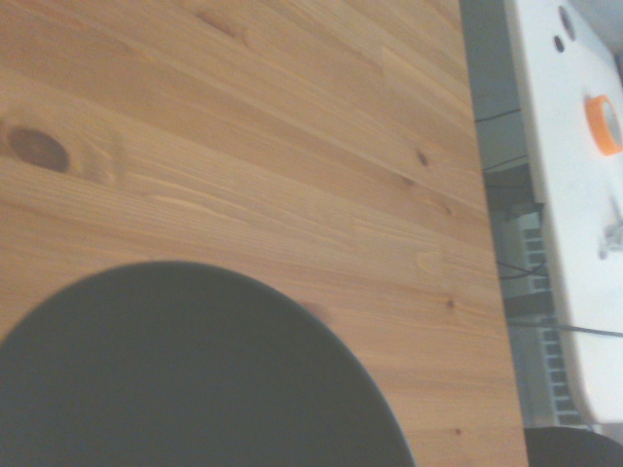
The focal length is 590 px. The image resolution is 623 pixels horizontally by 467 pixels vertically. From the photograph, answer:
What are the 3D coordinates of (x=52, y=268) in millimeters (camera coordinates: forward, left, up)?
(298, 129, -14)

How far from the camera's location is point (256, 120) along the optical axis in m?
0.43

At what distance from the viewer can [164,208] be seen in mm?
353

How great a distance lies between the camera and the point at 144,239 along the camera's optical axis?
339 mm

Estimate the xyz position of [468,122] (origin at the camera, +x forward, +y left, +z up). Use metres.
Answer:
(0.697, -0.188, 0.140)

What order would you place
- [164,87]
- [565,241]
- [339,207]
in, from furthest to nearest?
1. [565,241]
2. [339,207]
3. [164,87]

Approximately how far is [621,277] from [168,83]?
2.840 feet

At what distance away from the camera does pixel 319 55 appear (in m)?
0.51

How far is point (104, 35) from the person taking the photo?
0.35 m

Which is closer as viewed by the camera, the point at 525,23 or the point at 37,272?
the point at 37,272

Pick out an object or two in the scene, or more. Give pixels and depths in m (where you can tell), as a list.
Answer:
- dark round plate (195, 374)
- wooden table (292, 146): 0.453 m

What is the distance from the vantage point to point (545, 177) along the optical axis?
840 millimetres

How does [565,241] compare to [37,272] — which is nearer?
[37,272]

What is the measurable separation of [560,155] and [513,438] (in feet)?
1.56

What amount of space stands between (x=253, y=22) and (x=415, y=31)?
10.21 inches

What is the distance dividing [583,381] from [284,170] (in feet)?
1.79

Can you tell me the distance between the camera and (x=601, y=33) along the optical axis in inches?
47.90

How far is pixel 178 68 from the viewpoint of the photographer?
0.39 metres
